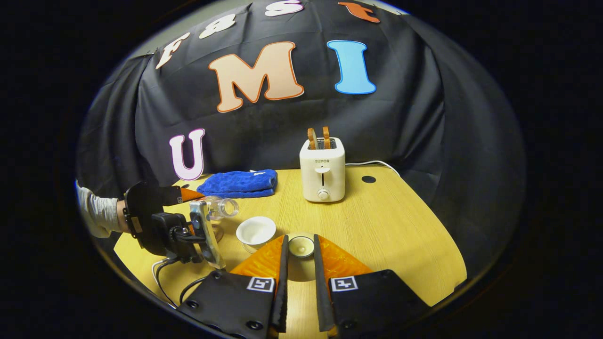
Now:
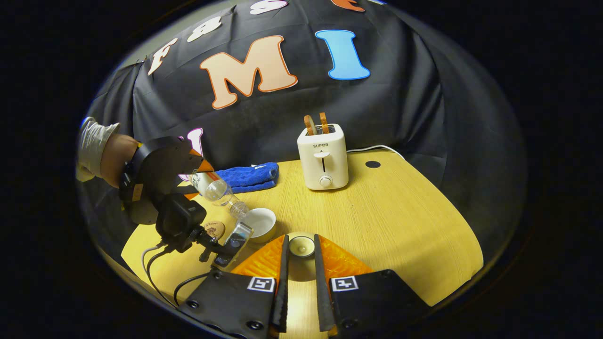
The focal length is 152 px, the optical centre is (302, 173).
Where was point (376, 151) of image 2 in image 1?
[372, 166]
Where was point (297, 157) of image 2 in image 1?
[296, 167]
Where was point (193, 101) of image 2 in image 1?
[198, 101]
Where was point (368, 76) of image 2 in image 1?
[374, 92]
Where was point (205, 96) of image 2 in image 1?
[210, 97]
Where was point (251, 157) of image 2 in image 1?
[250, 163]
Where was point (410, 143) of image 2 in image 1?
[406, 160]
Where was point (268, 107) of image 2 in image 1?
[272, 115]
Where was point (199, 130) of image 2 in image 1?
[202, 130]
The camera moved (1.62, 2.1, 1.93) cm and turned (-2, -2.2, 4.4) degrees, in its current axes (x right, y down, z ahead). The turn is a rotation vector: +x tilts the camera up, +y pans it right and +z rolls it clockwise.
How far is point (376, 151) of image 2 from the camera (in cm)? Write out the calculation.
Same point in image 1: (372, 166)
Lens distortion: too large to triangulate
Depth by eye: about 58.9 cm
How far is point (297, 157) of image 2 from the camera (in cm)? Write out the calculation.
Same point in image 1: (296, 167)
Lens distortion: small
With the camera's turn undone = (296, 167) rotated by (2, 2.2, -4.4) degrees = (301, 162)
Parallax in y = 162 - 157 = 5 px, too small to triangulate
Depth by eye: about 66.9 cm
